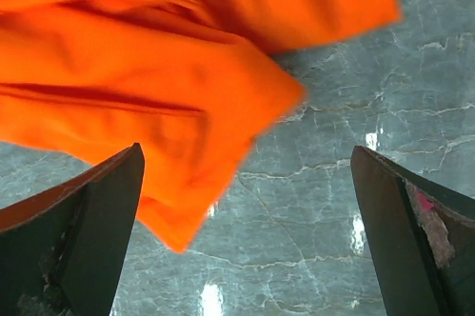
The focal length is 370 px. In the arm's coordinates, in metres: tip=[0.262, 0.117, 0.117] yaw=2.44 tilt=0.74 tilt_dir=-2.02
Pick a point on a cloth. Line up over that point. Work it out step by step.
Cloth: pixel (123, 4)
Where the gripper would land: (279, 114)
Offset right in the picture ≈ -0.097 m
Offset up in the picture ≈ 0.070 m
Picture right, in the arm's axes = (cos(yaw), sin(yaw)) = (cos(2.44), sin(2.44)) = (-0.764, 0.645)
Picture up, in the arm's axes = (-sin(yaw), cos(yaw)) = (-0.645, -0.764)
Move = offset right × picture right + offset up × picture up = -0.097 × (-0.764, 0.645) + 0.070 × (-0.645, -0.764) = (0.029, -0.116) m
New position = tip + move = (0.262, 0.117) + (0.029, -0.116) = (0.291, 0.001) m
Length of the move = √(0.029² + (-0.116)²) = 0.120 m
Lined up to begin with (within 0.02 m)? 0.120 ≥ 0.02, so no
